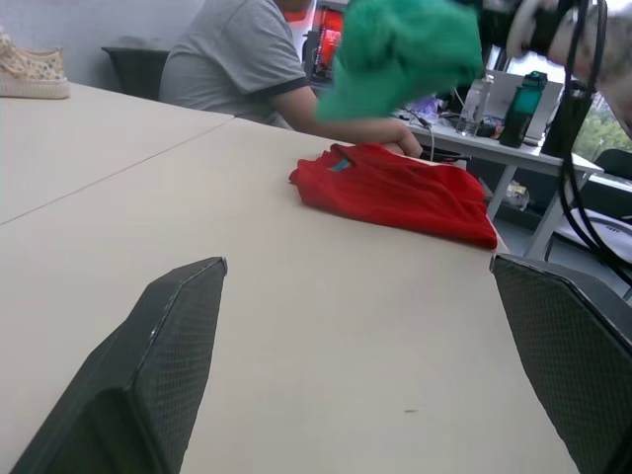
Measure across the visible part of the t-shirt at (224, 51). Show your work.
Actual span: about 30.8 cm
Endpoints: (177, 42), (302, 68)
Apparent span = sqrt((302 - 177)^2 + (68 - 42)^2) = 128 px
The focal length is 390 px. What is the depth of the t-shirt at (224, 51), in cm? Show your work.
Distance from the camera = focal length * actual span / apparent span = 390 * 30.8 / 128 = 93.8 cm
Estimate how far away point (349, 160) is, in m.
0.492
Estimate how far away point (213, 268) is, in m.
0.092
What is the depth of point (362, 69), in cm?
32.8
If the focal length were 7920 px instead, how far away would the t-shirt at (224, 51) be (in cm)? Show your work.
Distance from the camera = focal length * actual span / apparent span = 7920 * 30.8 / 128 = 1905.8 cm
